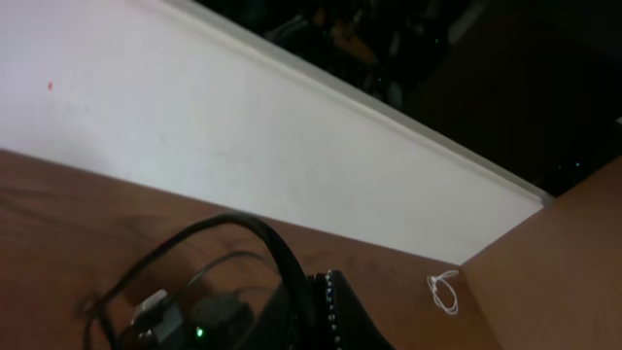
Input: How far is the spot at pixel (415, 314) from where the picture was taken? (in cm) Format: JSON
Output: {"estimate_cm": 85.7}
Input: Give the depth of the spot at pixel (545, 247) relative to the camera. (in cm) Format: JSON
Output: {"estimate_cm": 94.7}
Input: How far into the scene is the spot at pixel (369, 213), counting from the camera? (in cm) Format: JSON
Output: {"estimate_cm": 85.6}
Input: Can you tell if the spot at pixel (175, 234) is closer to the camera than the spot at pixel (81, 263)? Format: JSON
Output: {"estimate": false}
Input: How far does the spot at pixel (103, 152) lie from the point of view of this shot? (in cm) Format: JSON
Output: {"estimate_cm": 59.1}
